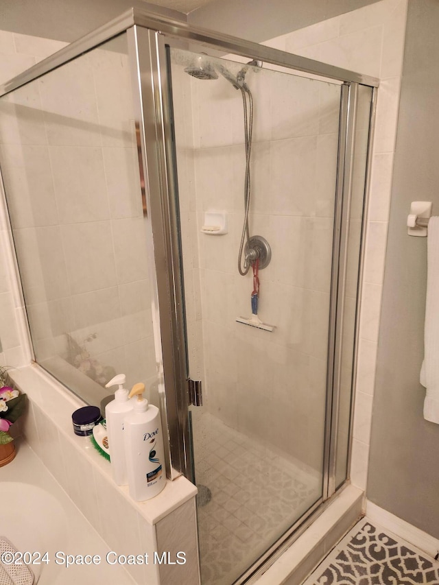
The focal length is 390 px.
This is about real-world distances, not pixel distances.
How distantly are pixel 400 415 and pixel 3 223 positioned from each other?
1.64 meters

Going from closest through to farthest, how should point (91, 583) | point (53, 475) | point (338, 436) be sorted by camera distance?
point (91, 583) < point (53, 475) < point (338, 436)

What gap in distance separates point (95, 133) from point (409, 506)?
5.61 ft

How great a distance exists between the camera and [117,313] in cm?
123

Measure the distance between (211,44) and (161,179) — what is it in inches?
12.6

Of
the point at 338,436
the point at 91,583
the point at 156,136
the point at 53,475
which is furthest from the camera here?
the point at 338,436

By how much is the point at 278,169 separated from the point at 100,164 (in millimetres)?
645

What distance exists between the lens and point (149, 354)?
0.95 metres

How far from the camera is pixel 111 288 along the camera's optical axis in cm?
124

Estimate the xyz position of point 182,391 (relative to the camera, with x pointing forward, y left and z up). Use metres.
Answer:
(0.95, 0.09, -0.24)

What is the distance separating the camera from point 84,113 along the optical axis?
1.11 m

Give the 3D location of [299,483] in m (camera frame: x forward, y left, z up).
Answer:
(1.56, -0.32, -0.77)

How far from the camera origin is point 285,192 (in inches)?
57.1

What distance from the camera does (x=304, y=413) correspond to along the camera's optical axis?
1.59 meters

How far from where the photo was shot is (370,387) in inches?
58.7

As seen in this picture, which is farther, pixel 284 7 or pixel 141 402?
pixel 284 7

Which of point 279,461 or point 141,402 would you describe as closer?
point 141,402

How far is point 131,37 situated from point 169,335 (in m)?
0.59

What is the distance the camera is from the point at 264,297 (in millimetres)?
1620

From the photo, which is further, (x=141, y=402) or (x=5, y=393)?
(x=5, y=393)

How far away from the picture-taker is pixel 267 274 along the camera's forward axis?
1.58m

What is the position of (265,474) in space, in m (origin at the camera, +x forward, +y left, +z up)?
(1.52, -0.18, -0.71)

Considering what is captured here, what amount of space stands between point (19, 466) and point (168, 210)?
1.15 m
